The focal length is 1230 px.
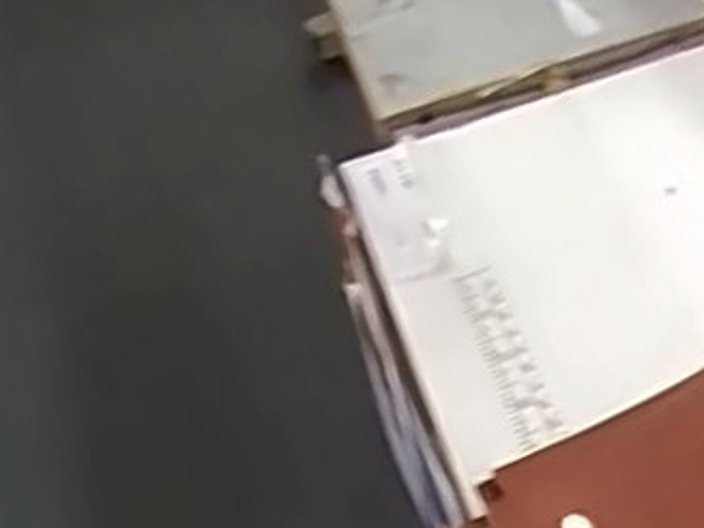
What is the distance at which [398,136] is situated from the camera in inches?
25.09

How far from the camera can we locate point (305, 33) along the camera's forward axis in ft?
5.189

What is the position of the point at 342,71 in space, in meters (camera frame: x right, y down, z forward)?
(-0.012, -0.246, 1.583)

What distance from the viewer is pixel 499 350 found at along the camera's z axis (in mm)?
554

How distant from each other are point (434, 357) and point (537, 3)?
0.741 ft

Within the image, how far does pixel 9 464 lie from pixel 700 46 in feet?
4.005

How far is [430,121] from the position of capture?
641mm

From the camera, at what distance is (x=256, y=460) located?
5.404ft

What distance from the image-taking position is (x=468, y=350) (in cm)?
55.8

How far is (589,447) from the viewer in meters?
0.490

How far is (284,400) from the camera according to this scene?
163.9 centimetres

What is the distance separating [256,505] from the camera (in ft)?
5.415

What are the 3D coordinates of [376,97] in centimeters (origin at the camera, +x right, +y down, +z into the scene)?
(1.3, -8.7, 64.4)

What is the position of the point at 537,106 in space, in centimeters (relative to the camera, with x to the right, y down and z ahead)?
(9.7, -8.3, 64.0)
